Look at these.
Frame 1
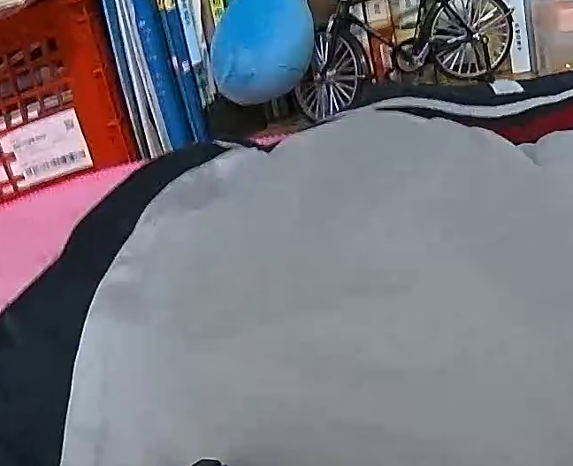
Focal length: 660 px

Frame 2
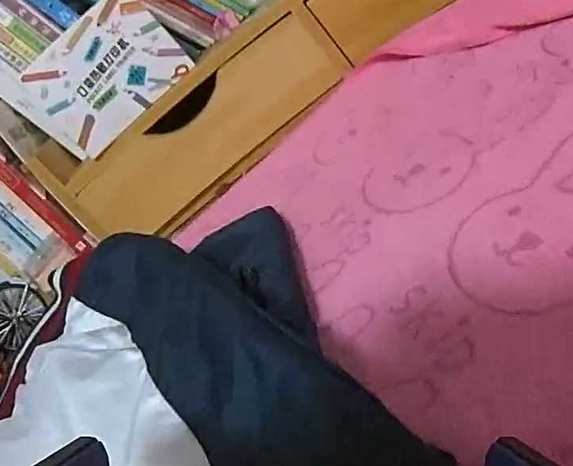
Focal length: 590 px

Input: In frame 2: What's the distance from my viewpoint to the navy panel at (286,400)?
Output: I'd say 16.6 centimeters.
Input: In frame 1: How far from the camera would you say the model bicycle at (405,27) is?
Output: Around 42.4 centimeters.
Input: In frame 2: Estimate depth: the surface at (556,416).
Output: The depth is 14.1 centimeters.
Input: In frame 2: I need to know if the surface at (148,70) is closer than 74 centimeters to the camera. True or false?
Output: true
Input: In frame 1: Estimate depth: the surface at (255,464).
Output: Around 14.1 centimeters.
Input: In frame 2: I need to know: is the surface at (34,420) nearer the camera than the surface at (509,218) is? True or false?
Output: false
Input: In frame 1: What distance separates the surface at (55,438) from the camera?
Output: Around 16.1 centimeters.
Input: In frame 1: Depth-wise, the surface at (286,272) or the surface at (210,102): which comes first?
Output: That's the surface at (286,272).
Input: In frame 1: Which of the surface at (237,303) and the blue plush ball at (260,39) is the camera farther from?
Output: The blue plush ball at (260,39).
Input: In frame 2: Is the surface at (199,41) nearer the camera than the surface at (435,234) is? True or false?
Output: false
